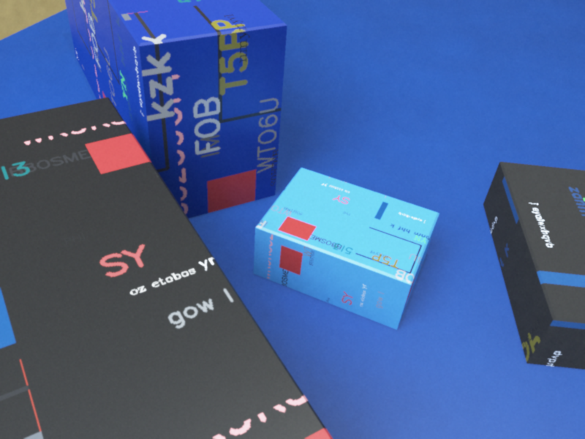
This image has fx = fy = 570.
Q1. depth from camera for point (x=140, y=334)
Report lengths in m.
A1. 0.147 meters

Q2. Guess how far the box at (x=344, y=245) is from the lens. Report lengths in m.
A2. 0.223 meters

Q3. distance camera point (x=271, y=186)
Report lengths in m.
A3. 0.281 meters

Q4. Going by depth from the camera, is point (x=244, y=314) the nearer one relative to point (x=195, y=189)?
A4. Yes

